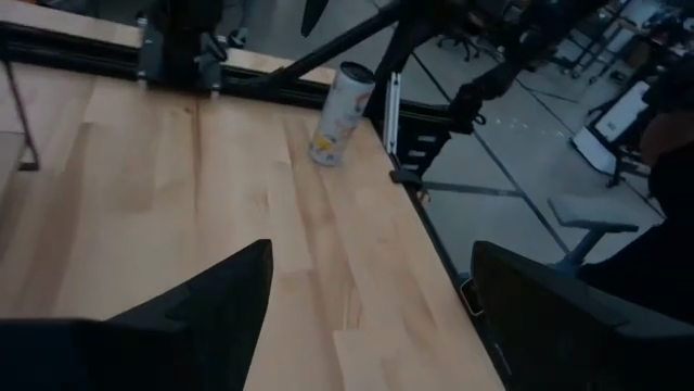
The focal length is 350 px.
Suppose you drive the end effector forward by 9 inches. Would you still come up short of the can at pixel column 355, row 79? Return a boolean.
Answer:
True
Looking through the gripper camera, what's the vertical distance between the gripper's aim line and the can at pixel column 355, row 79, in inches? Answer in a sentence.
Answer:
The tool-frame vertical offset from the gripper line to the can at pixel column 355, row 79 comes out to 1.8 inches up.
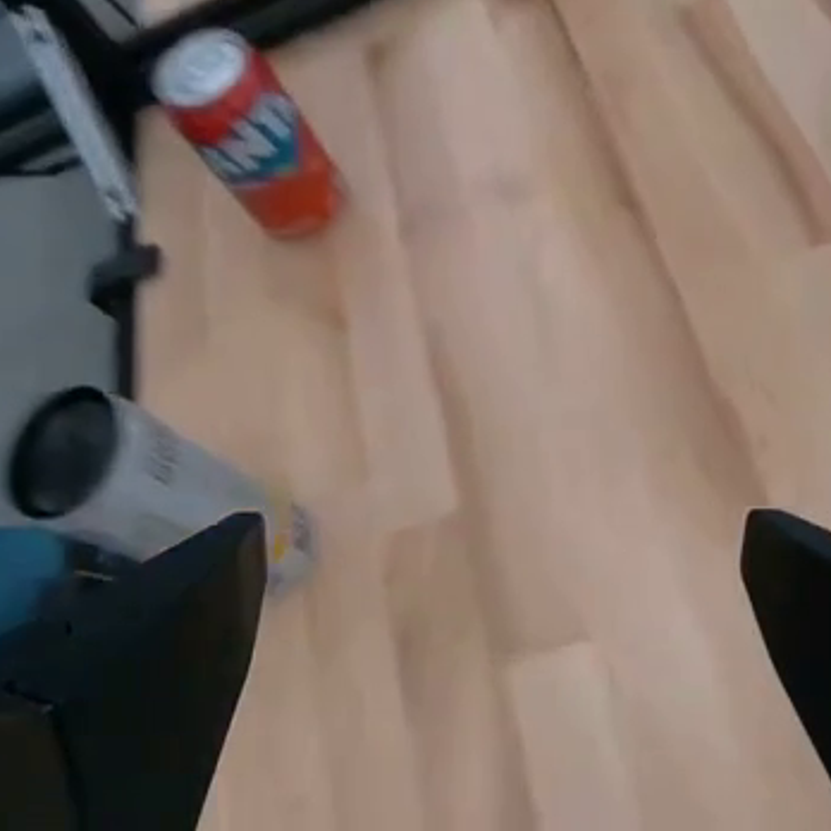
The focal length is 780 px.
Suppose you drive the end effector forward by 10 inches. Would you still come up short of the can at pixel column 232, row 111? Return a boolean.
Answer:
True
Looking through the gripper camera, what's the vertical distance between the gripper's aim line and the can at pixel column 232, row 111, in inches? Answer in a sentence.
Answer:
The tool-frame vertical offset from the gripper line to the can at pixel column 232, row 111 comes out to 2.3 inches up.
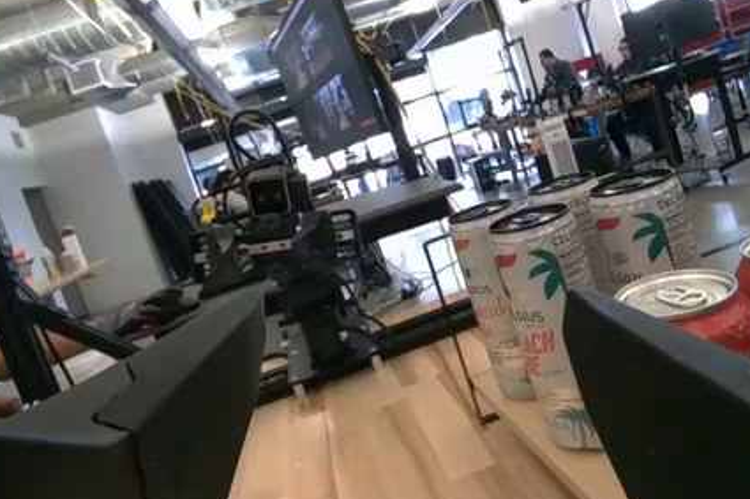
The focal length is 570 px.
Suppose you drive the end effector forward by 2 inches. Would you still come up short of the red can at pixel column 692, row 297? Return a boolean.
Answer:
True
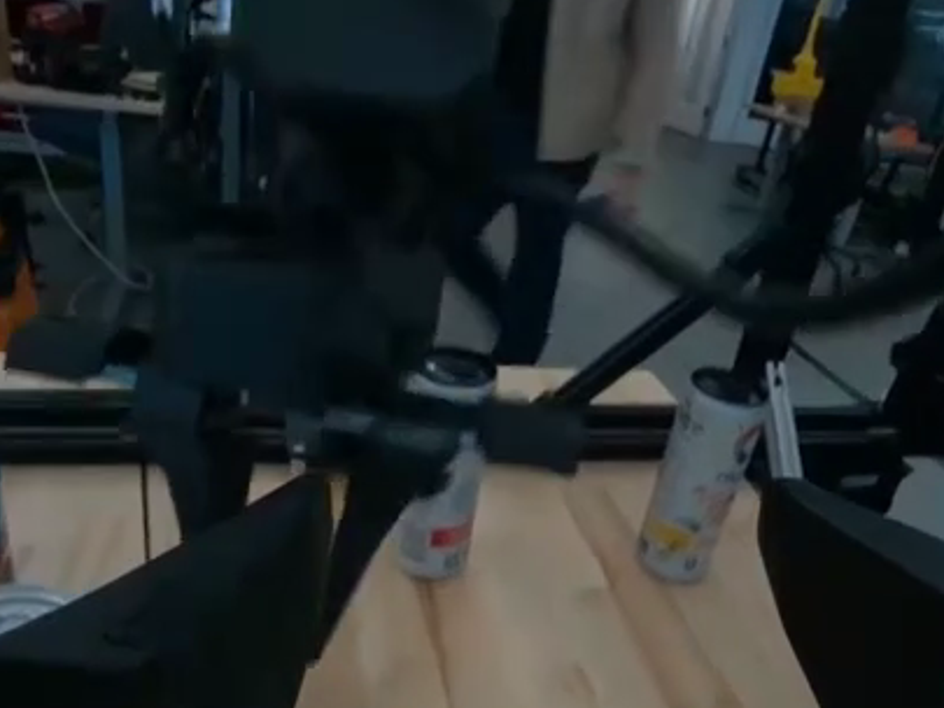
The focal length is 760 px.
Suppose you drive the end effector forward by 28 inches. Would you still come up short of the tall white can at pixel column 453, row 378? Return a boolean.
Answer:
False
